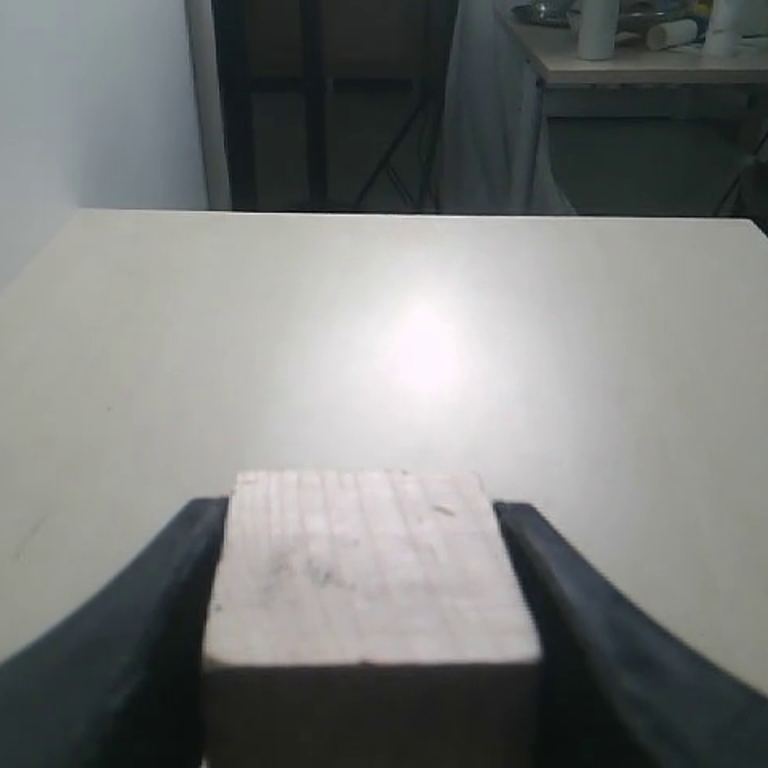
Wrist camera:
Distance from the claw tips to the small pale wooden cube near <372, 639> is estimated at 3.9 centimetres.
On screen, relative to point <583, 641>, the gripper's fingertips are higher.
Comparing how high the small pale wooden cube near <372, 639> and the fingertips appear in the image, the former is lower.
